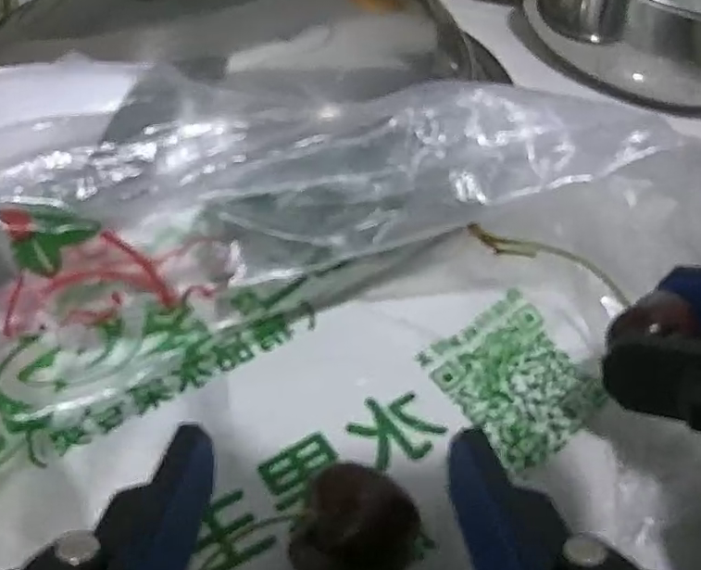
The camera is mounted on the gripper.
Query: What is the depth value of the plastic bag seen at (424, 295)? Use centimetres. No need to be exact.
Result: Around 18 centimeters
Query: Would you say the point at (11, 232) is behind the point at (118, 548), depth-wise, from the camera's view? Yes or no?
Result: Yes
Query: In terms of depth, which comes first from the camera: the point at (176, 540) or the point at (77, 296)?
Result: The point at (176, 540)
